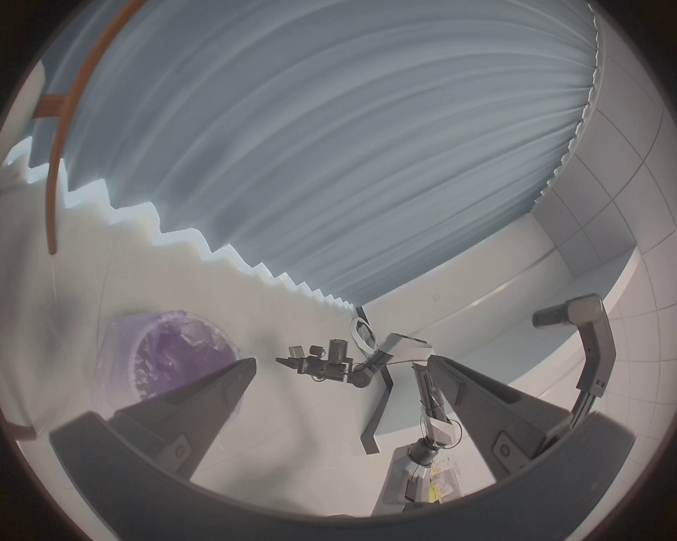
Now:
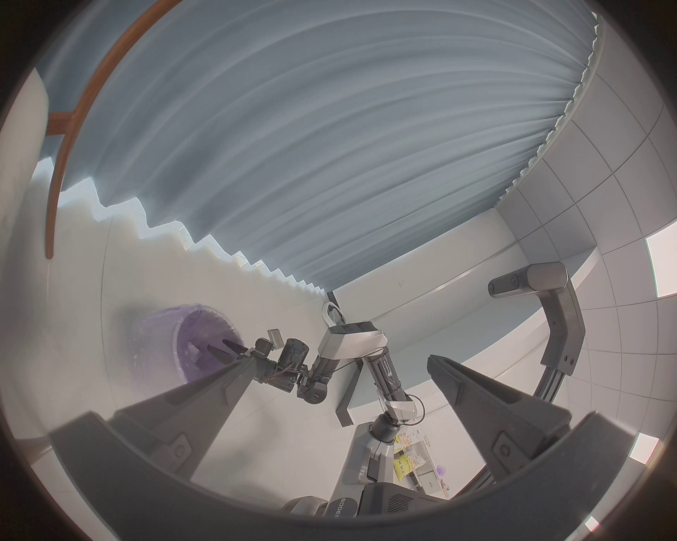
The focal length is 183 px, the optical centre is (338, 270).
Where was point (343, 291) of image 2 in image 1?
[373, 306]
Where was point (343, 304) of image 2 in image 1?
[372, 320]
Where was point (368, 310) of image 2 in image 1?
[402, 326]
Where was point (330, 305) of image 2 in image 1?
[359, 321]
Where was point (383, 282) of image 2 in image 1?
[415, 297]
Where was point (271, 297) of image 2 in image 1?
[296, 312]
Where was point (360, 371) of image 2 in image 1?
[389, 393]
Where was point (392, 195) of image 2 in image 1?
[426, 199]
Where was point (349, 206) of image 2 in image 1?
[380, 213]
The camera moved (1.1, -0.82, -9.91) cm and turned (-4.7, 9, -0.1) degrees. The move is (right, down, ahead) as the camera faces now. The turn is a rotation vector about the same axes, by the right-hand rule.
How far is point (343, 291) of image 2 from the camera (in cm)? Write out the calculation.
Same point in image 1: (373, 306)
Lens distortion: small
Without the rotation = (373, 306) rotated by (4.7, -9, 0.1) degrees = (344, 290)
Disparity in x = 344 - 343 = 1 px, too small to triangulate
Depth: about 241.0 cm
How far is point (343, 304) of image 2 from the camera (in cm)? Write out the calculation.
Same point in image 1: (372, 320)
Lens distortion: small
Without the rotation = (372, 320) rotated by (4.7, -9, 0.1) degrees = (342, 304)
Disparity in x = 342 - 343 = -1 px, too small to triangulate
Depth: about 239.1 cm
